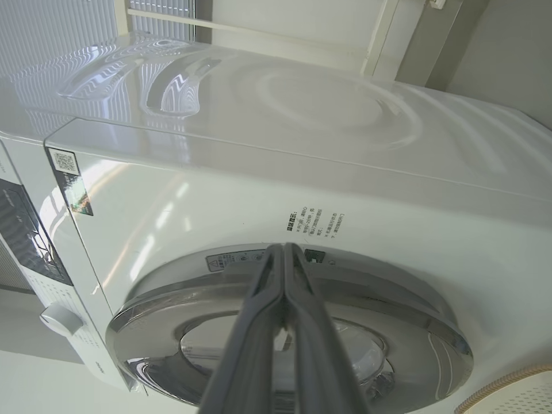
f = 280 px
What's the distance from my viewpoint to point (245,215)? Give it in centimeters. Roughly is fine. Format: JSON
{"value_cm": 20}
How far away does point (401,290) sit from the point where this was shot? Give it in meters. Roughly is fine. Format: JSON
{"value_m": 0.21}
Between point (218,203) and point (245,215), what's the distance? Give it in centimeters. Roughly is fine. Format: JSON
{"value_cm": 2}
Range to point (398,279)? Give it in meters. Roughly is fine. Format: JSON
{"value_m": 0.22}
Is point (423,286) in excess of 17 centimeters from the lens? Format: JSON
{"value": true}
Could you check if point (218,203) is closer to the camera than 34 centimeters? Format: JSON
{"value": true}
